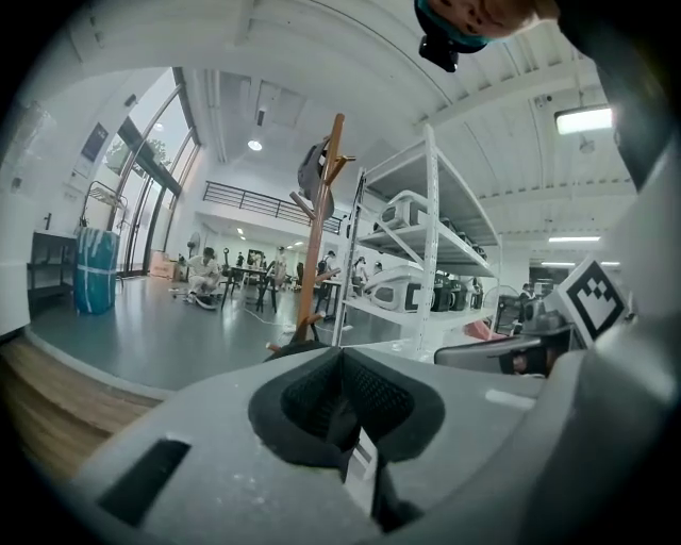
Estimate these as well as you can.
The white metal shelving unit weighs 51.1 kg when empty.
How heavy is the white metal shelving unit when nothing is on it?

51.1 kg

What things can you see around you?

Wooden coat stand, white metal shelves holding grey and white devices, blue-wrapped cylinder, tall windows, ceiling lights, black-and-white marker, people

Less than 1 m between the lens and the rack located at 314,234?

yes

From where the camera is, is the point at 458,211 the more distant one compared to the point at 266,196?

no

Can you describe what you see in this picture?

A fisheye view of a bright, white-walled workshop, with a wooden coat stand and a white metal shelving unit near the gripper and several people working in the background.

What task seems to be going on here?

No clear task is visible, as the gripper isn't clearly holding anything and someone is close by at the top of the view.

